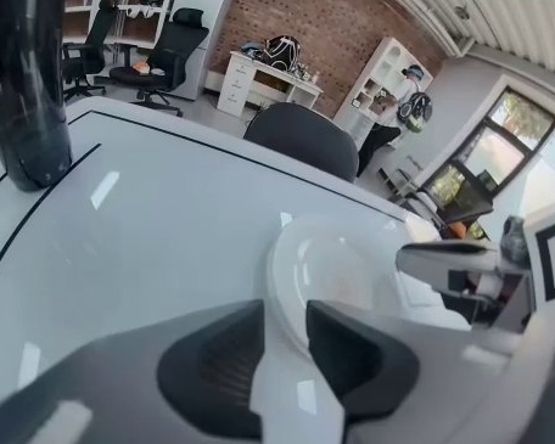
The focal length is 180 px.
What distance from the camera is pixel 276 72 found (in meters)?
1.730

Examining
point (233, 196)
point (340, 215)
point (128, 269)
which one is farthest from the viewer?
point (340, 215)

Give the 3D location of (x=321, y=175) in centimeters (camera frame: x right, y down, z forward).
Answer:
(7.4, -7.7, 29.4)

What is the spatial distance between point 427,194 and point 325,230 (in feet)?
6.124

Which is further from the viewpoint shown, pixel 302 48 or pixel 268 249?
pixel 302 48

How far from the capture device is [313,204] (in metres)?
0.236

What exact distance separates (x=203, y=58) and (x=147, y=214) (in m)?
2.402

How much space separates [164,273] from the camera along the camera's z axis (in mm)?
118

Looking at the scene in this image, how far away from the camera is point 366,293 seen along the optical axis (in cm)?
17.7

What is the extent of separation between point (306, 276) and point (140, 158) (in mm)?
208

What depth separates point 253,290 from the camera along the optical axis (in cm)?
13.8

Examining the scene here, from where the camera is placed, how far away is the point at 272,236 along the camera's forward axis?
17.7cm

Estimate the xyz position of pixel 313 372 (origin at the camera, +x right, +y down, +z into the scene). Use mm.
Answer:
(25, 112, 113)

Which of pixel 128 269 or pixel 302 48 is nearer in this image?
pixel 128 269

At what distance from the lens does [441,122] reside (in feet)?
6.376

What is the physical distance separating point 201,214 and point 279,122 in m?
0.540

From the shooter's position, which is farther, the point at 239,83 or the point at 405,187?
the point at 405,187

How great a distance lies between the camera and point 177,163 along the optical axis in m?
0.184

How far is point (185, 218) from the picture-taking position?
0.151 meters

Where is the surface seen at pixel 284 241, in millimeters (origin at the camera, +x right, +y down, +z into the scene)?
(6, 17, 162)

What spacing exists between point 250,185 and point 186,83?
244.3 cm

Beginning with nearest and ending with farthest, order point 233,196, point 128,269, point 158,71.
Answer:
point 128,269 < point 233,196 < point 158,71

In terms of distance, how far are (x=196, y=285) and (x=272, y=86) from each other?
2.922 meters
